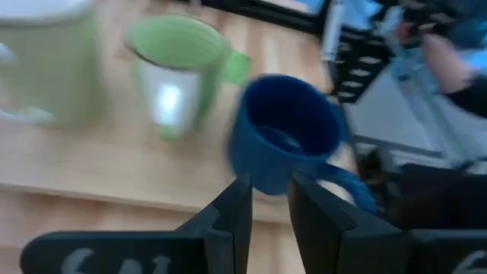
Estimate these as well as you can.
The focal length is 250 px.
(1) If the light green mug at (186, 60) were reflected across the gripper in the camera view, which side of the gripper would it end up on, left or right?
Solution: right
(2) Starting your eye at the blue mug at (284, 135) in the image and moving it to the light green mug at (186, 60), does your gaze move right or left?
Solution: left
